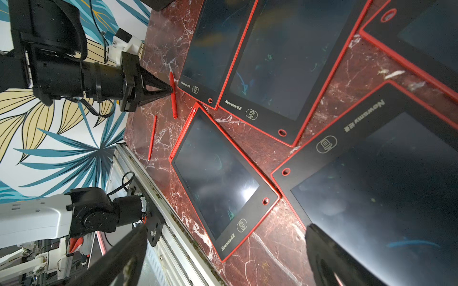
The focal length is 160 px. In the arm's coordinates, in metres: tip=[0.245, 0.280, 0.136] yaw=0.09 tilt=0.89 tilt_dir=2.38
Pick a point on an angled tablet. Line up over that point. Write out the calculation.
Angled tablet: at (384, 198)
Going straight down, the gripper lands at: (291, 201)
Gap right in the image ≈ 0.079 m
Gap up in the image ≈ 0.012 m
Image right, in the arm's axes = (cos(yaw), sin(yaw)) = (cos(0.09), sin(0.09)) = (0.996, 0.090)
Image up, in the arm's axes = (-sin(yaw), cos(yaw)) = (-0.090, 0.996)
Move = gap right · image right + gap up · image up = 0.079 · (0.996, 0.090) + 0.012 · (-0.090, 0.996) = (0.078, 0.019) m
Goal = tip + move = (0.245, 0.280) + (0.078, 0.019) = (0.323, 0.299) m
Distance to move = √(0.078² + 0.019²) = 0.080 m
Lined up before the move (within 0.02 m)? 0.080 ≥ 0.02, so no
